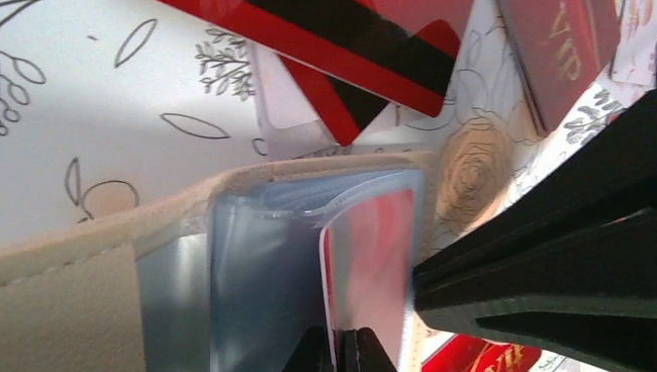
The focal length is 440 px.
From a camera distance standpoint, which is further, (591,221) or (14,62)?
(591,221)

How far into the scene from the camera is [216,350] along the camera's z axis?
3.89 inches

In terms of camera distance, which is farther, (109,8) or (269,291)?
(269,291)

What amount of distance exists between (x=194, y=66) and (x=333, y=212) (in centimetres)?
4.2

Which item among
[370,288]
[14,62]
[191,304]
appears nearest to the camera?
[14,62]

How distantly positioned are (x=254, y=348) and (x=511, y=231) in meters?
0.068

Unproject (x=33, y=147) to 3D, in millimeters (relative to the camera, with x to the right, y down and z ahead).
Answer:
(-49, -7, 73)

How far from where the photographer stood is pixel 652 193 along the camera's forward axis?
94mm

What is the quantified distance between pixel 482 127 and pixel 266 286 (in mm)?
85

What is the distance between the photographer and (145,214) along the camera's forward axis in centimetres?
8.5

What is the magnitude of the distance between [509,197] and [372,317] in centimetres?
7.3

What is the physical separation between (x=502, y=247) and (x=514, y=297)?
1.5 centimetres

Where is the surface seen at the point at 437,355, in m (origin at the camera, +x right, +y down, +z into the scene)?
(0.038, 0.059, 0.150)

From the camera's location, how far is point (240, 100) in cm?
9.2

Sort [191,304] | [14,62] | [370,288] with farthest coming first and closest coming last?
[370,288] → [191,304] → [14,62]

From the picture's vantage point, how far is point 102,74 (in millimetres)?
77

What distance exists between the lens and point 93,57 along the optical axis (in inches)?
2.96

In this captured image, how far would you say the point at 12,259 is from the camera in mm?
73

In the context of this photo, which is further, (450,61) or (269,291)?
(450,61)

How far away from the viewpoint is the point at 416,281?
0.125 meters

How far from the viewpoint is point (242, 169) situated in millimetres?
95

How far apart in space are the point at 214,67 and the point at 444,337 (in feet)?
0.385

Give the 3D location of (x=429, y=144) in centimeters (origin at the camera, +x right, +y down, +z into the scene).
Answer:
(2.9, -1.2, 12.6)
